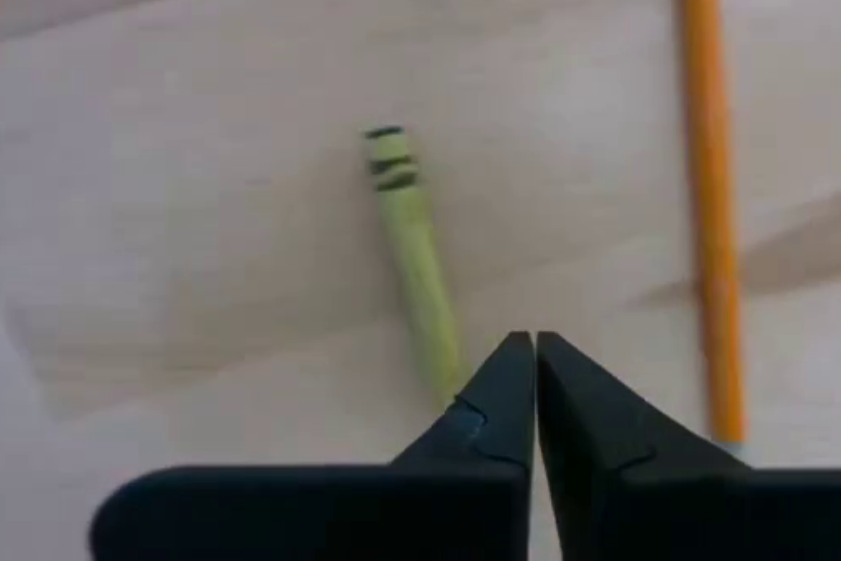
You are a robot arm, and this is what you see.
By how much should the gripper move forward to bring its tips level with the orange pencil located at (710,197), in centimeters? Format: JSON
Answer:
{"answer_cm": 3.5}
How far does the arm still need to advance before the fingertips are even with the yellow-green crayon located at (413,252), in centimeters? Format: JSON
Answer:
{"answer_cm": 2.0}
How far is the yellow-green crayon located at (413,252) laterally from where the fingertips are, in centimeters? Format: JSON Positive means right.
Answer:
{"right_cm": -2.7}
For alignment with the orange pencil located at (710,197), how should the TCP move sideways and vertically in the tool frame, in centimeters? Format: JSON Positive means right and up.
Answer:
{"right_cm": 4.5, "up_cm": 2.6}
